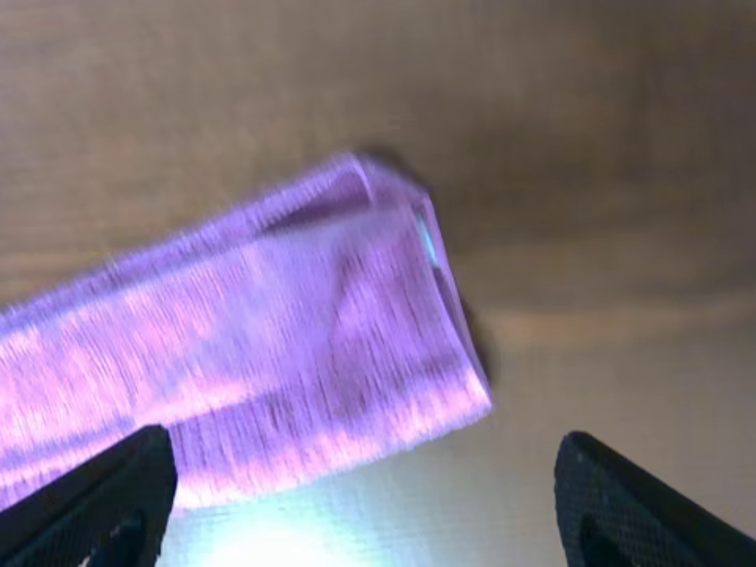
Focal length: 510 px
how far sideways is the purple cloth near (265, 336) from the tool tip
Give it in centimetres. Left by 3.6 centimeters.
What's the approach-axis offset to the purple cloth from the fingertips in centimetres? Roughly 9.2 centimeters.
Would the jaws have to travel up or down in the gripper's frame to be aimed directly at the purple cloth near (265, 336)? Down.
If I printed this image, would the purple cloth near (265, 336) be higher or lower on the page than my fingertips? Higher.
